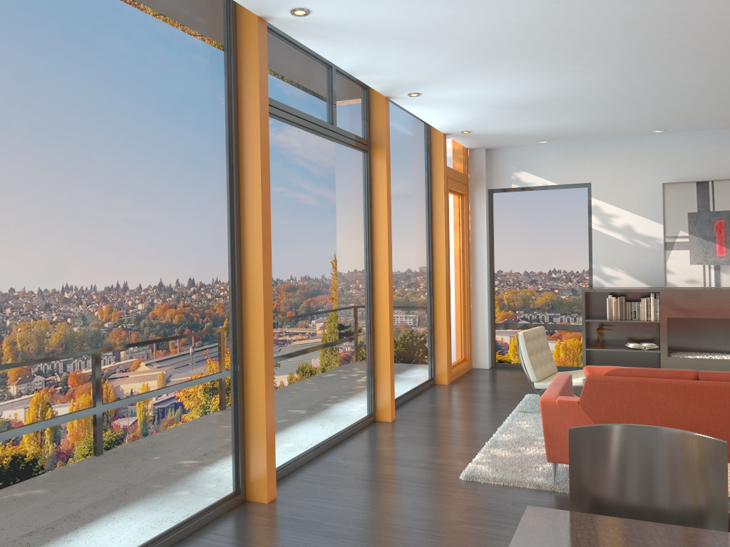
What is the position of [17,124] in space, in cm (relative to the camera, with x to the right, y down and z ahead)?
(-148, -61, 269)

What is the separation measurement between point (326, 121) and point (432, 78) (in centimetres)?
102

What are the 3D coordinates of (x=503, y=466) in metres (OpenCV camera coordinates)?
(1.02, 1.46, 4.63)

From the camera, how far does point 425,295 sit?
25.6 ft

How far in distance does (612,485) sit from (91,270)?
245 cm

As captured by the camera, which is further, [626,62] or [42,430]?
[626,62]

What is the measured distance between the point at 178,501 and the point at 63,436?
3.14 feet

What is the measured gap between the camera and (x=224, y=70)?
405cm

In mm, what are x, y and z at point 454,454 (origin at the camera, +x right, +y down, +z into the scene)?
(713, 1491, 5041)

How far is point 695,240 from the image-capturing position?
7.83 meters

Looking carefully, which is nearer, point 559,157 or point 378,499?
point 378,499

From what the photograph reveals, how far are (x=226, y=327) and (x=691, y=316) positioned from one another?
5886 mm

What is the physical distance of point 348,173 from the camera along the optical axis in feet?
18.9

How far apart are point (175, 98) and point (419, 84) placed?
270 centimetres

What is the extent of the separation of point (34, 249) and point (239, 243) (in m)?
1.49

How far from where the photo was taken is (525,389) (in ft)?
24.8

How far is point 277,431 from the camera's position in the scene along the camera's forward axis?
458cm

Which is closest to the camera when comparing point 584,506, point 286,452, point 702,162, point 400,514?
point 584,506

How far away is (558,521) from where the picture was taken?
2.01m

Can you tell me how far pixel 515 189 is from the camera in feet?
29.6

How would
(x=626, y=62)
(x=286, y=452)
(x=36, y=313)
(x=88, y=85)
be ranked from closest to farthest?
1. (x=36, y=313)
2. (x=88, y=85)
3. (x=286, y=452)
4. (x=626, y=62)

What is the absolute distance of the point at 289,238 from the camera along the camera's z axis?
4.77 meters

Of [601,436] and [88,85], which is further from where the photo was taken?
[88,85]
